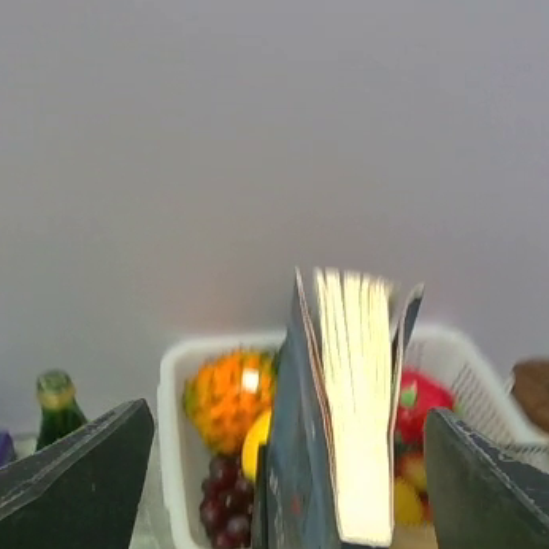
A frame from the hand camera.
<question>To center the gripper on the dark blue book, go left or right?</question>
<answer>right</answer>
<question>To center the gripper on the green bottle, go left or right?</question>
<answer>left</answer>
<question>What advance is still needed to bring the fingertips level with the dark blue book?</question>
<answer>3.1 in</answer>
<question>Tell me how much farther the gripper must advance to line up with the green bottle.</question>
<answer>7.3 in</answer>
